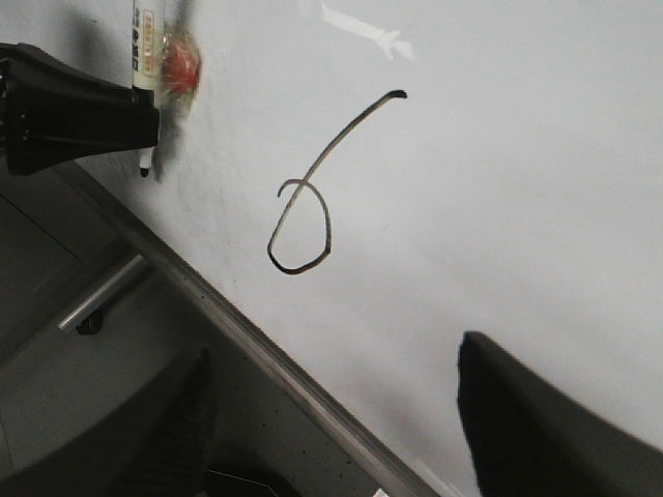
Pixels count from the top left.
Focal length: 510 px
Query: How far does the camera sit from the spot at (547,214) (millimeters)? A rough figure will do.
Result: approx. 181mm
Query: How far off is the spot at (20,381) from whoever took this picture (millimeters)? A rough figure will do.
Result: approx. 1346mm
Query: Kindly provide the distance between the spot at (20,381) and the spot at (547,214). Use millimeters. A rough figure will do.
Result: approx. 1525mm
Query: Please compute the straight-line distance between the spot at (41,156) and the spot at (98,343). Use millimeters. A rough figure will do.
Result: approx. 1243mm
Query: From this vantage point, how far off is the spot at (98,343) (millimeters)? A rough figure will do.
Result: approx. 1351mm
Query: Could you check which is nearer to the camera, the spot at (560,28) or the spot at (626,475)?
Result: the spot at (626,475)
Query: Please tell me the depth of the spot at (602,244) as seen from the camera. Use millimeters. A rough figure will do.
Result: approx. 172mm
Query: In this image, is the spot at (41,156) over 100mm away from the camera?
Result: yes
